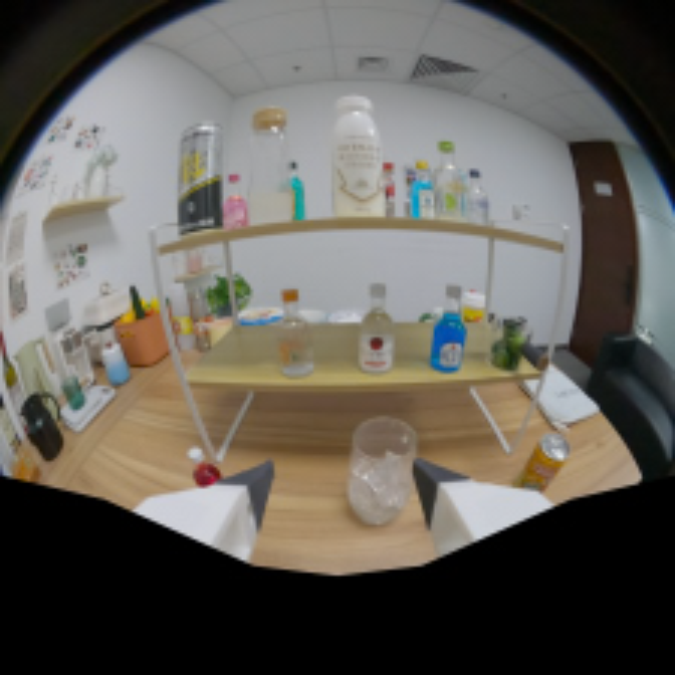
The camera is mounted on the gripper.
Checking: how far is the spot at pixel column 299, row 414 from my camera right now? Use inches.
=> 18.9 in.
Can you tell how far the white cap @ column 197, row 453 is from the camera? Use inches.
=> 10.0 in.
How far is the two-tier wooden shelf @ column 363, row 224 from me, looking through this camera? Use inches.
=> 8.5 in.
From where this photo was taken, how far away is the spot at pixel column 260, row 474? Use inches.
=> 4.4 in.
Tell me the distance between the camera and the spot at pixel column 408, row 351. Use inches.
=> 13.8 in.
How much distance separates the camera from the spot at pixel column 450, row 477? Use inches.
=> 3.8 in.
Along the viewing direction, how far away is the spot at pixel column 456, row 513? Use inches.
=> 2.8 in.
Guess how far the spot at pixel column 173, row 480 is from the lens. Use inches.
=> 12.1 in.
